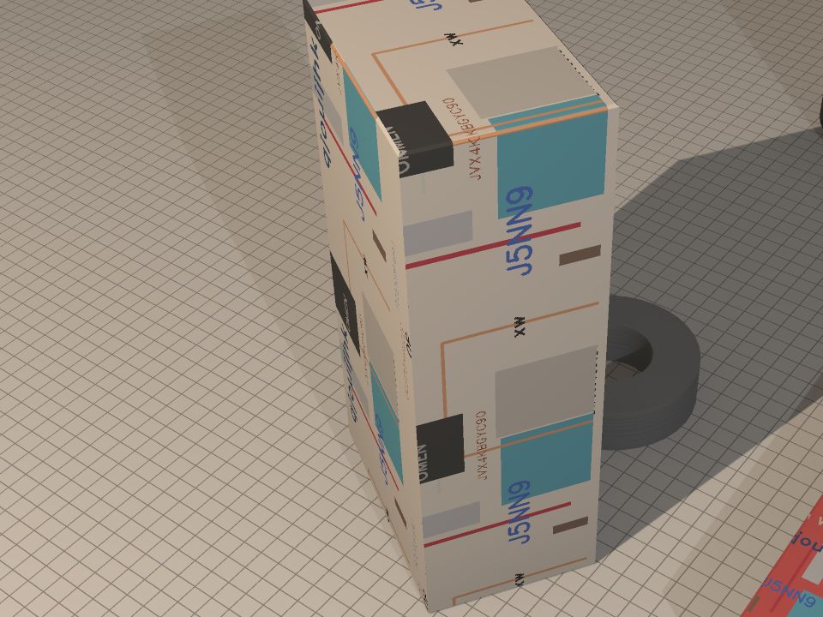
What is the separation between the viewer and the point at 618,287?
0.590 meters

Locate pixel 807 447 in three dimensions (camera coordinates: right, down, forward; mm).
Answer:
(145, 51, 513)

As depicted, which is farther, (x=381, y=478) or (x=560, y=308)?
(x=381, y=478)

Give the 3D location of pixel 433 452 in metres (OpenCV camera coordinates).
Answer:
(0.007, 0.043, 0.416)

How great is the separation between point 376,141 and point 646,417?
0.190 metres

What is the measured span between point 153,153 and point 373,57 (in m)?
0.324

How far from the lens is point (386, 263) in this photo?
15.44 inches

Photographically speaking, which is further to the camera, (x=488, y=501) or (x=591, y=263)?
(x=488, y=501)

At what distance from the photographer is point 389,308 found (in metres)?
0.403

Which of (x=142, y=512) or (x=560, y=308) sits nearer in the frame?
(x=560, y=308)

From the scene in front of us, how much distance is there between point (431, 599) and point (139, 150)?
322 mm

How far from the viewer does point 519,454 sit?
430 millimetres

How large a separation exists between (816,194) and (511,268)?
299 mm

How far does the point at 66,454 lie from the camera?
1.737 feet

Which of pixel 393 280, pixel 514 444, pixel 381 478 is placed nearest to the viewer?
pixel 393 280

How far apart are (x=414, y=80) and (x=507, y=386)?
9.5 centimetres

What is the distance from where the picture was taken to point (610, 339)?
548 millimetres

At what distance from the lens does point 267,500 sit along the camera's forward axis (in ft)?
1.661

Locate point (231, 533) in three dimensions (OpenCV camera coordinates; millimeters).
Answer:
(-64, 80, 495)

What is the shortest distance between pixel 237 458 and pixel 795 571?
0.680ft

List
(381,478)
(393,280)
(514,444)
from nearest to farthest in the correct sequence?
(393,280) → (514,444) → (381,478)

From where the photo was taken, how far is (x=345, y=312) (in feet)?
1.556

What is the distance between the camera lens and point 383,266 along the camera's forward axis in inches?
15.60
